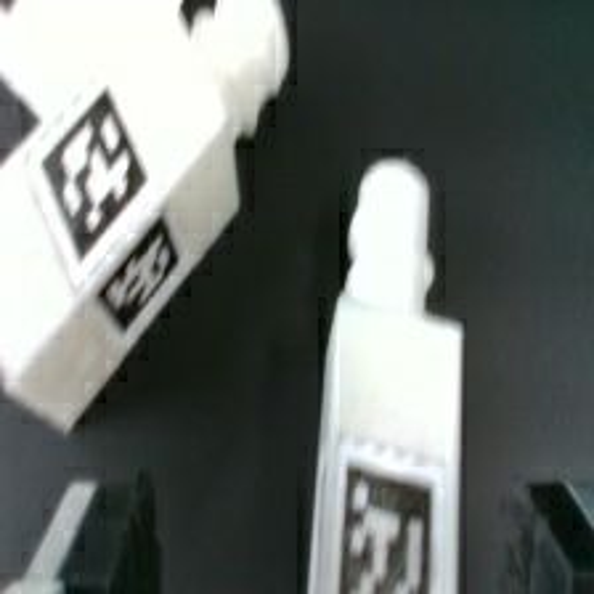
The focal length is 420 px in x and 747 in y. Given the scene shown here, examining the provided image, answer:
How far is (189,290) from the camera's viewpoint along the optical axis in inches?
5.21

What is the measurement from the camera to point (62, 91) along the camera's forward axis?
14.2 centimetres

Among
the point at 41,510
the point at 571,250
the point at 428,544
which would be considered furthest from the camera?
the point at 571,250

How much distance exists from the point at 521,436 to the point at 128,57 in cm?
13.1

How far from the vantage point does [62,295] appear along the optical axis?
10.0cm

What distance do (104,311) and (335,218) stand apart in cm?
7.2

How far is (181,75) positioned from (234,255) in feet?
0.119

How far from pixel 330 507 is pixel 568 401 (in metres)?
0.088

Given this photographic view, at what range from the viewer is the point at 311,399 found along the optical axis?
128 mm

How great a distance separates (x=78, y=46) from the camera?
0.479ft

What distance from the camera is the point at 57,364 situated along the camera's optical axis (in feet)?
0.341

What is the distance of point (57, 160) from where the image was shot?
0.349 feet

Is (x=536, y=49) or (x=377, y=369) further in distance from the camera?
(x=536, y=49)

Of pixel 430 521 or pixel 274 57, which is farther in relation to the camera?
pixel 274 57

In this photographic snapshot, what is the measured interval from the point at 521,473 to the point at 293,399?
7.1 centimetres

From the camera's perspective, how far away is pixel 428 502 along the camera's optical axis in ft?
0.311

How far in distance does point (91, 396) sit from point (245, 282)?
4.8cm

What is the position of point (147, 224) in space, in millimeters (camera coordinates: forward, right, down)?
(107, -39, -10)

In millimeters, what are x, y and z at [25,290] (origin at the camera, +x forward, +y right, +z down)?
(100, -65, 0)

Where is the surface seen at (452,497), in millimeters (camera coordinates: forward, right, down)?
(95, 34, 26)

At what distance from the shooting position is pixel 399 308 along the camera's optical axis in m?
0.107

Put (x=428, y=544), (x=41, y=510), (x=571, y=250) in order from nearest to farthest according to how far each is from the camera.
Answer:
(x=428, y=544) → (x=41, y=510) → (x=571, y=250)
